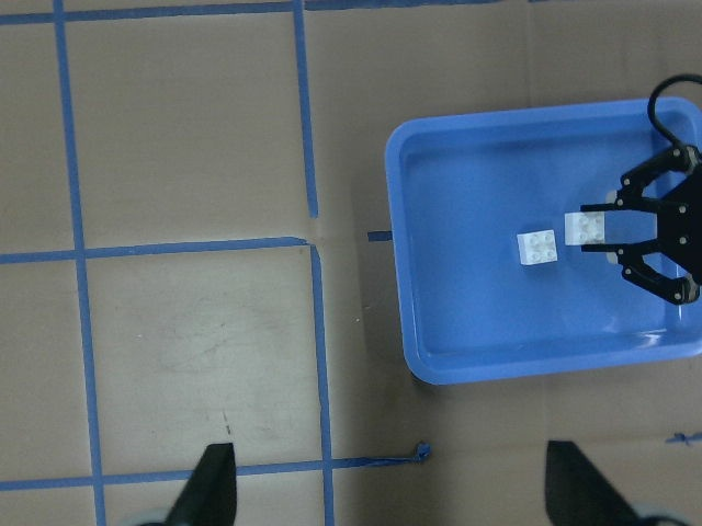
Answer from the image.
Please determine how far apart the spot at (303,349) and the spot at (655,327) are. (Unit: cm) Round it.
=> My estimate is 38 cm.
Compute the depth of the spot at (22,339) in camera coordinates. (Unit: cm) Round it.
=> Roughly 53 cm.
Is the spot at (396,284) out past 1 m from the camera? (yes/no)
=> no
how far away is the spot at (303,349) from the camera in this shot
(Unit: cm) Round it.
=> Somewhere near 54 cm.
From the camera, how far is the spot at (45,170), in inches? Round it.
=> Approximately 21 in.
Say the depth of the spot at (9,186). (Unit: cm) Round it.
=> 52 cm or so.
